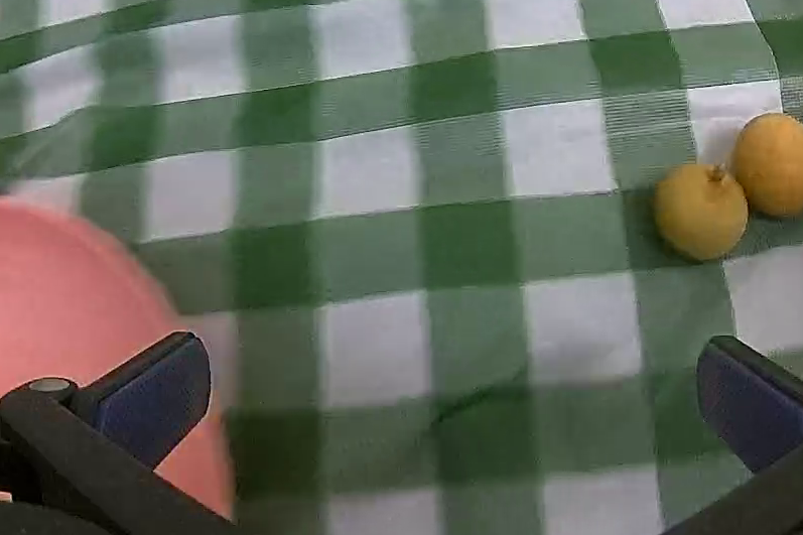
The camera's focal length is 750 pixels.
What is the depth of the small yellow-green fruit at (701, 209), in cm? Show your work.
Real size ≈ 2.6 cm
Edge pixels: (667, 243), (733, 178)
Size in pixels = √((733 - 667)² + (243 - 178)²) = 93 px
Distance from the camera = focal length × real size / size in pixels = 750 × 2.6 / 93 = 21.0 cm
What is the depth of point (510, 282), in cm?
21.4
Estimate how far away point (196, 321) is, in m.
0.221
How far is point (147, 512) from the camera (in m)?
0.065
